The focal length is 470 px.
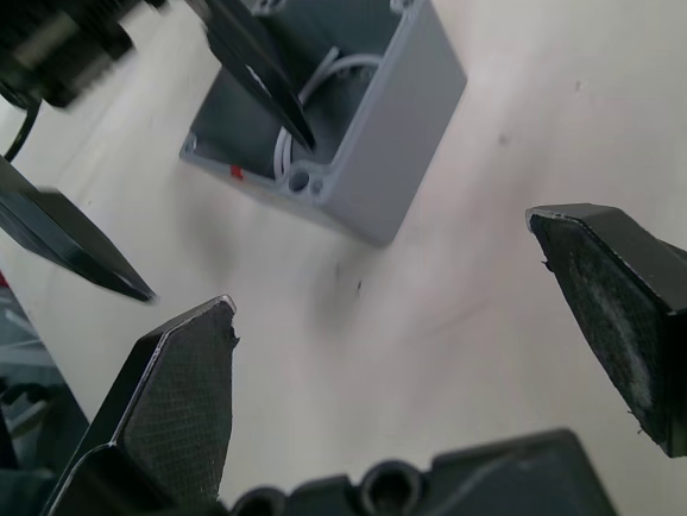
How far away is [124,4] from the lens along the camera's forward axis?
0.455 ft

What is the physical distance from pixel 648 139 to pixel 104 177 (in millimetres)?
248

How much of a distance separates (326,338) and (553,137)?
0.331 feet

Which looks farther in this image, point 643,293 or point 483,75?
point 483,75

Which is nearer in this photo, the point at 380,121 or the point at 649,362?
the point at 649,362

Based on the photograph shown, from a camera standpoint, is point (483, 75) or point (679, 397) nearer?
point (679, 397)

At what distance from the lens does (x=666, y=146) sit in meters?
0.136

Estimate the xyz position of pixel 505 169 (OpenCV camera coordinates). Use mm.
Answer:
(54, -30, 155)

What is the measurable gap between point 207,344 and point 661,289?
77 mm

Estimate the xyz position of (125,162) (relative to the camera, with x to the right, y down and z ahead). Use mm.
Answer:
(-117, -51, 246)

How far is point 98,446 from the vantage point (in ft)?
0.208

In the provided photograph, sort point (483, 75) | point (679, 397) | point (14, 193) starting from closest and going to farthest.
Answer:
point (679, 397) → point (14, 193) → point (483, 75)

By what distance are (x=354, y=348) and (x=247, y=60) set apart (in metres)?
0.098

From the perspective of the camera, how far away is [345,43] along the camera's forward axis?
0.556 ft

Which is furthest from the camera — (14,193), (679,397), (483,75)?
(483,75)

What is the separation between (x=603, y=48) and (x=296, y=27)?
0.109 meters

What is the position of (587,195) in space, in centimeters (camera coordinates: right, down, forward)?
(7.4, -1.9, 14.0)

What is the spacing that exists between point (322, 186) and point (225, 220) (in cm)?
8.2

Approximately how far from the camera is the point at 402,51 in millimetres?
132

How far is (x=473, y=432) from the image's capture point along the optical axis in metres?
0.130

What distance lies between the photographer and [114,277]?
5.19 inches

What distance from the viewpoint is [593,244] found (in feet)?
0.249

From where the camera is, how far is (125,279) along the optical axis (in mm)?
134
